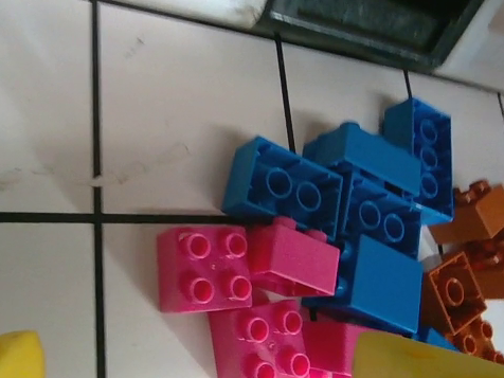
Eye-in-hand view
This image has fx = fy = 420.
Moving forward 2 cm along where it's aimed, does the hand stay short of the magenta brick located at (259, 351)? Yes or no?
Yes.
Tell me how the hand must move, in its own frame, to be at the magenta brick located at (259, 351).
2.5 cm to the right, 5.0 cm down and 4.8 cm forward.
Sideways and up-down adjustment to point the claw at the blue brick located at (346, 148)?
6.7 cm to the right and 1.0 cm up.
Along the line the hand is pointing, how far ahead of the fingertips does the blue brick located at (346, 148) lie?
Roughly 10.8 cm.
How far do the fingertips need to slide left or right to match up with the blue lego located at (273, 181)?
3.4 cm to the right.
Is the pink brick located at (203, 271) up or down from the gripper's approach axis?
Down.
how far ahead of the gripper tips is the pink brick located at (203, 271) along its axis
Roughly 6.0 cm.
